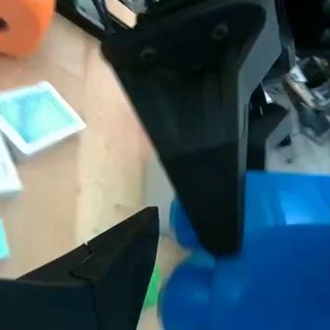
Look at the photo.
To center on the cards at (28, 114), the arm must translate left.
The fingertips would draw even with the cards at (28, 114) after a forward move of 20.3 cm.
